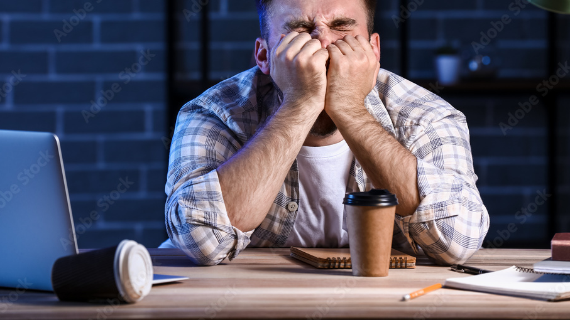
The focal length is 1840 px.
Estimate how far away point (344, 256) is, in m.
3.25
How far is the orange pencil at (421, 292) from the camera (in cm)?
305.0
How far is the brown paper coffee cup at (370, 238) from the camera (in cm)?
315.8
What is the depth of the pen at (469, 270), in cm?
323.7
